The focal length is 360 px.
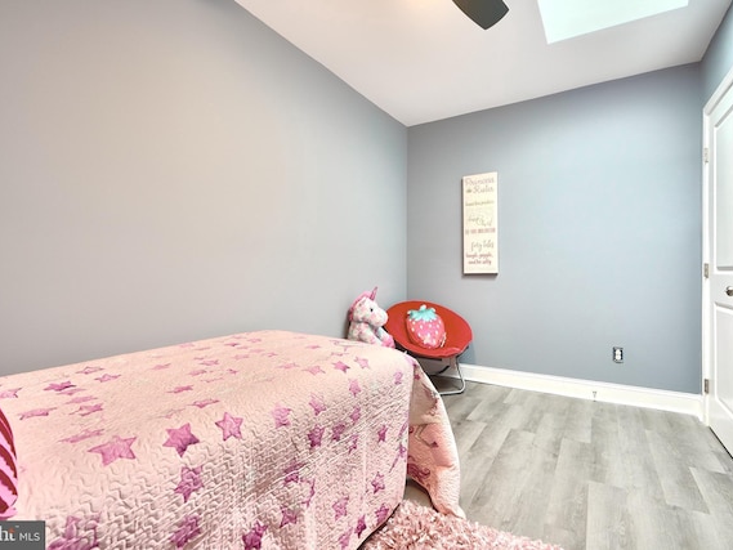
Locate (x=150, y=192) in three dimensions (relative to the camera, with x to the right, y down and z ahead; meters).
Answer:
(-0.95, -0.36, 1.57)

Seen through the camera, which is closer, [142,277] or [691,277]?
[142,277]

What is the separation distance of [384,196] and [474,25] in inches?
58.3

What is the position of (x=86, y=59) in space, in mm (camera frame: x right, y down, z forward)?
(-1070, -824, 1365)

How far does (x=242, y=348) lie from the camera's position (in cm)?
152

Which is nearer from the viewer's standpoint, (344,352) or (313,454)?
(313,454)

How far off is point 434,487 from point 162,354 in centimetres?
122

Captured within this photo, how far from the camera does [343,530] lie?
114 cm

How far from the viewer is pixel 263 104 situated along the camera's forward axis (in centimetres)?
209

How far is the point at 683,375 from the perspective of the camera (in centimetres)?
251

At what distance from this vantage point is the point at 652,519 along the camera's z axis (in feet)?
4.64

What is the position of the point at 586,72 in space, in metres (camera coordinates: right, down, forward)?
(1.62, -1.49, 2.60)

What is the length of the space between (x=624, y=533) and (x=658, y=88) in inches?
113

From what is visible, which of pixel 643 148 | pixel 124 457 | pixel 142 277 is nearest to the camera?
pixel 124 457

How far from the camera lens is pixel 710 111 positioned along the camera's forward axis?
7.46ft

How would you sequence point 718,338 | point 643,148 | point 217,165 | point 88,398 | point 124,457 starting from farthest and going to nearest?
point 643,148 > point 718,338 > point 217,165 > point 88,398 > point 124,457

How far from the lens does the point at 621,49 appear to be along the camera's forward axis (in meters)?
2.32

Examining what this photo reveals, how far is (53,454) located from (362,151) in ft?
9.02

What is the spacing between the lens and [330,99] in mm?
2620

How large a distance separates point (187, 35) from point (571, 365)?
333 cm

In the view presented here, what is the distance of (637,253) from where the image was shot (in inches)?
104

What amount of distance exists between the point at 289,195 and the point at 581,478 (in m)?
2.20

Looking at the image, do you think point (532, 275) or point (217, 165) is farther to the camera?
point (532, 275)
